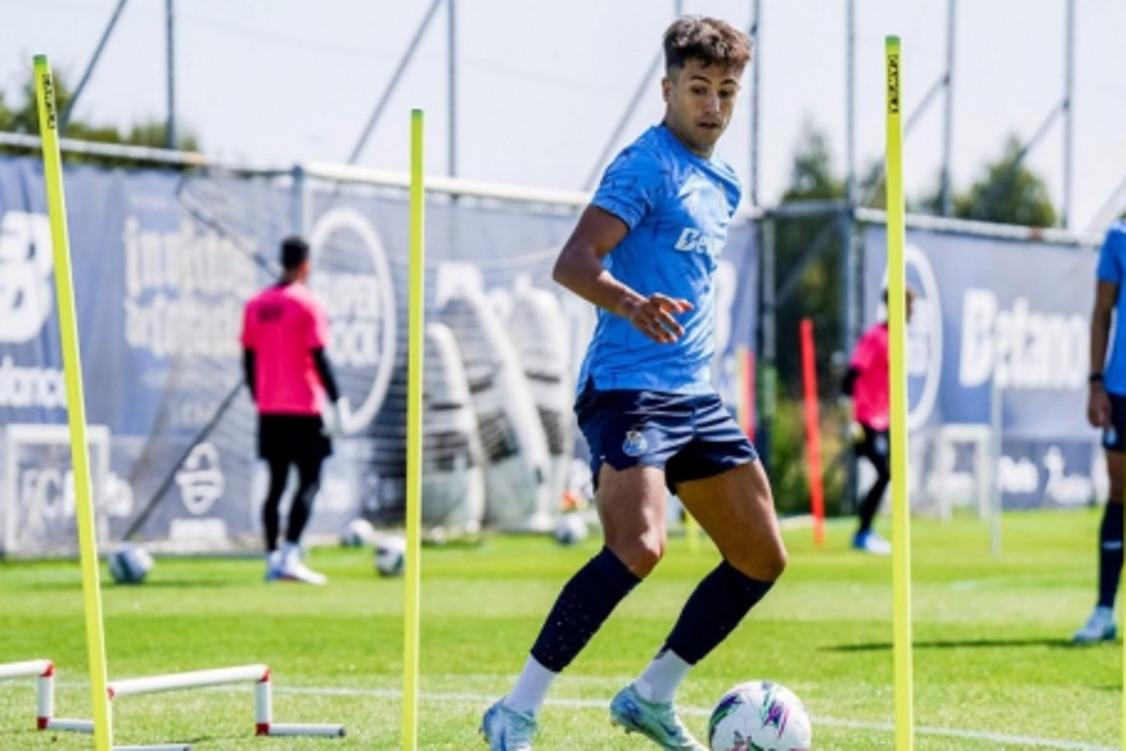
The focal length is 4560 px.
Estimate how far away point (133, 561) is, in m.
30.687
